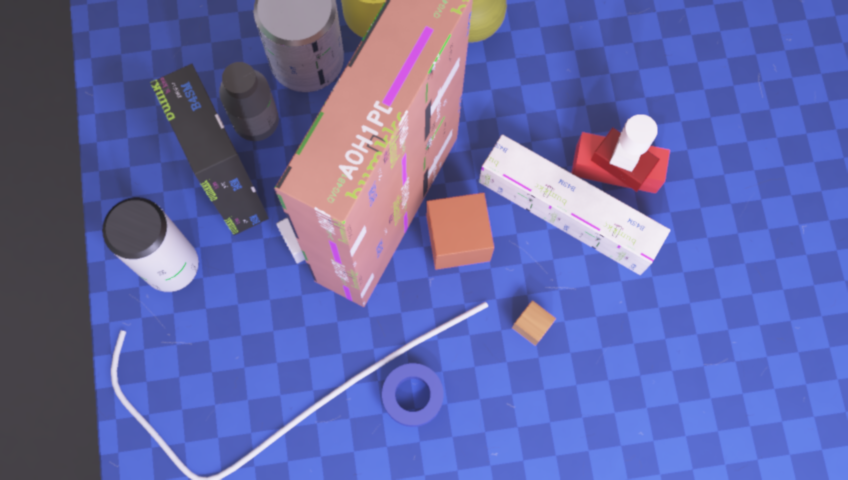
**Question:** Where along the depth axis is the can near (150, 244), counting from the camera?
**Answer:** 0.83 m

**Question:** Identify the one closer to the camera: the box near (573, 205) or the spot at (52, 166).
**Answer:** The box near (573, 205)

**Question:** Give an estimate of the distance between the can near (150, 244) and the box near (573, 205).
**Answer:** 0.37 m

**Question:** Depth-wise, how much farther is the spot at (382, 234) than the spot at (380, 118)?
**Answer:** 0.15 m

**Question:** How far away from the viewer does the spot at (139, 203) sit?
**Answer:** 0.84 m

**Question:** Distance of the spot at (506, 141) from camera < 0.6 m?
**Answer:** Nope

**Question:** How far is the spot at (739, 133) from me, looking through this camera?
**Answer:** 1.00 m

